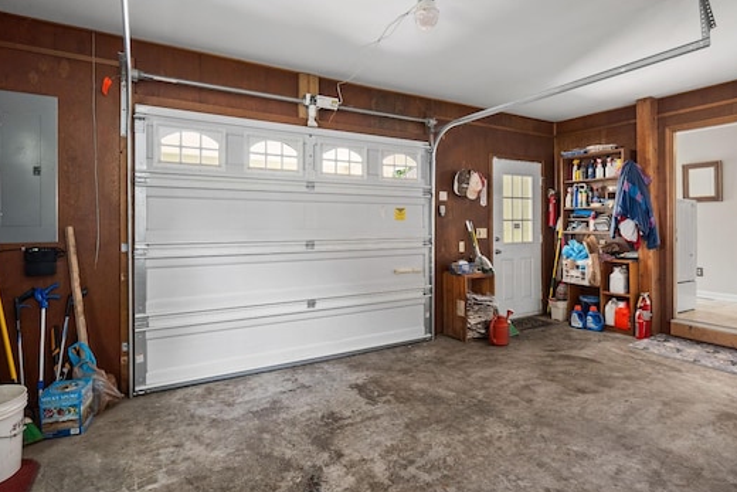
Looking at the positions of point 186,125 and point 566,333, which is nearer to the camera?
point 186,125

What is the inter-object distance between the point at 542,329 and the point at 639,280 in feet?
4.12

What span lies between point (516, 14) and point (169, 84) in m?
2.77

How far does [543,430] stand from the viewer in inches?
108

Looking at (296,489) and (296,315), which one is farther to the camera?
(296,315)

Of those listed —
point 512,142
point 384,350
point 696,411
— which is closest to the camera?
point 696,411

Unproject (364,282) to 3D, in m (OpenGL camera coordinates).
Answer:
(-0.04, -0.38, -4.33)

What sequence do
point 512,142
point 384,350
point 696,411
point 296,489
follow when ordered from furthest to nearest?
point 512,142 → point 384,350 → point 696,411 → point 296,489

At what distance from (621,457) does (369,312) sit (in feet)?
8.13

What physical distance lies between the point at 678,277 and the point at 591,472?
384 centimetres

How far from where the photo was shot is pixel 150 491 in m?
2.18

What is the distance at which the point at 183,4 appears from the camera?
8.89 feet

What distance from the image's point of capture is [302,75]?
154 inches

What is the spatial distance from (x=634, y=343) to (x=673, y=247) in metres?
1.24

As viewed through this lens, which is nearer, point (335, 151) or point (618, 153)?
point (335, 151)

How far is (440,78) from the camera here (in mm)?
4117

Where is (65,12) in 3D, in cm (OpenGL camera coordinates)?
(-211, 164, -281)

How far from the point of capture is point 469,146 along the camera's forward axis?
512cm

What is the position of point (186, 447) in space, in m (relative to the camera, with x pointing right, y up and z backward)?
(-1.11, -1.22, -2.58)

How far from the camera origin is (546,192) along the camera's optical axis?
19.2ft

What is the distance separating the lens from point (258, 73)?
12.3ft

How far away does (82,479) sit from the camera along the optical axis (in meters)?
2.28

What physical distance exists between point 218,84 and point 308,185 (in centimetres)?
117
